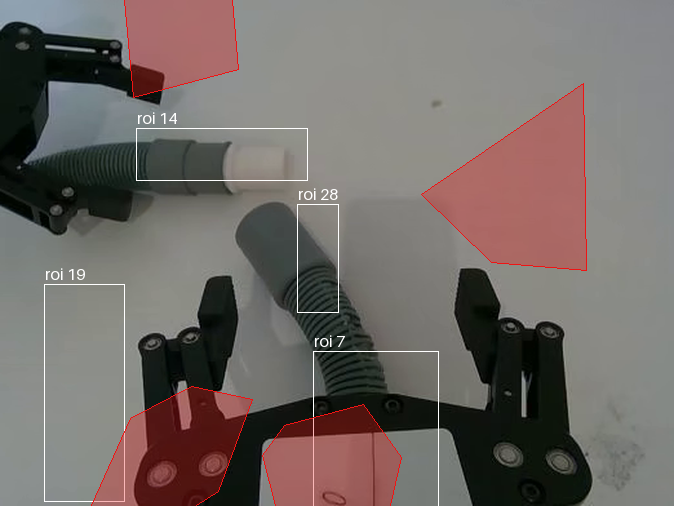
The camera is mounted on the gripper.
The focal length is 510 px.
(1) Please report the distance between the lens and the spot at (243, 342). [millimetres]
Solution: 208 mm
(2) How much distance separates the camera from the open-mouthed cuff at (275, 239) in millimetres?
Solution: 199 mm
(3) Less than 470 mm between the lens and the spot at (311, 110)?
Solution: Yes
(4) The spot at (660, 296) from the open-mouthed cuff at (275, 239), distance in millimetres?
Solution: 148 mm
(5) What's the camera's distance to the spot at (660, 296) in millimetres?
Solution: 193 mm
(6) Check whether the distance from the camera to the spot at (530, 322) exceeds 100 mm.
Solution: Yes
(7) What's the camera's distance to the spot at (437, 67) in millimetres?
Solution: 261 mm
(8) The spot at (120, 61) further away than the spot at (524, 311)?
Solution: Yes
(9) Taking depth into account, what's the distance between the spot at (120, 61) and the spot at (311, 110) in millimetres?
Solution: 97 mm
